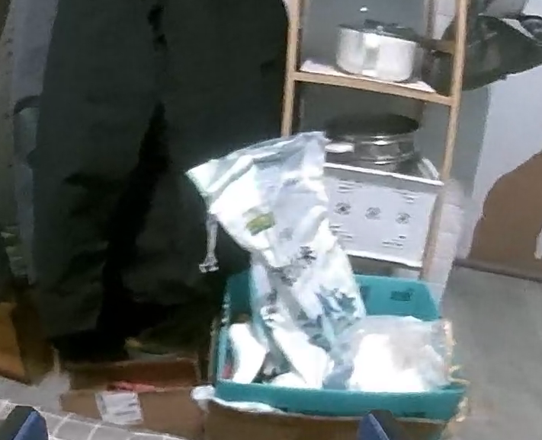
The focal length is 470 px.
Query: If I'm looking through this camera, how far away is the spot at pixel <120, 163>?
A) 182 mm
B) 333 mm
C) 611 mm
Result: C
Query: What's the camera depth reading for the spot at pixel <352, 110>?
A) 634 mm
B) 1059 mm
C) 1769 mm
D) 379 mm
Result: B
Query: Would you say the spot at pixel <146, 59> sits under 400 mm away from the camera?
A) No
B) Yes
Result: A
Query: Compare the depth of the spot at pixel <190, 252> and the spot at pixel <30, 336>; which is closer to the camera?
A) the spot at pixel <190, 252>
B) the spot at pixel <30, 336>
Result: A
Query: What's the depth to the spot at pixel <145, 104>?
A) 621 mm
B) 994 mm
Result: A
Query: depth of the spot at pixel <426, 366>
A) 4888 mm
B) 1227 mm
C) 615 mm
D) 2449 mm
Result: C
